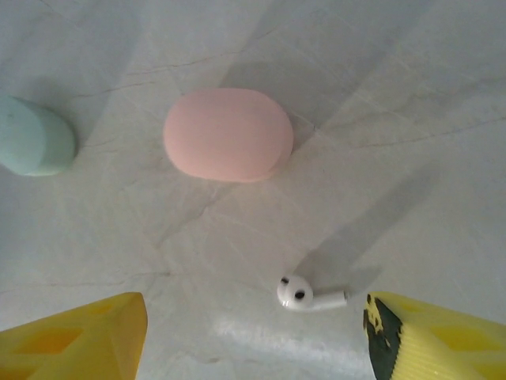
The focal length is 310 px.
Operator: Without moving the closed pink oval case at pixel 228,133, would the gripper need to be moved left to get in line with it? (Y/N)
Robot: Y
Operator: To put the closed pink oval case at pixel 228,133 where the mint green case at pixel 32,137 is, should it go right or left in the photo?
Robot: Left
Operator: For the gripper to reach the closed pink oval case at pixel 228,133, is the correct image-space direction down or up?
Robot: Up
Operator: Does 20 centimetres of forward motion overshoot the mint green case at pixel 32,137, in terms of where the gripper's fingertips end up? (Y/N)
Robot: Y
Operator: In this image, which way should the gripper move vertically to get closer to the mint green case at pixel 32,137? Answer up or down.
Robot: Up
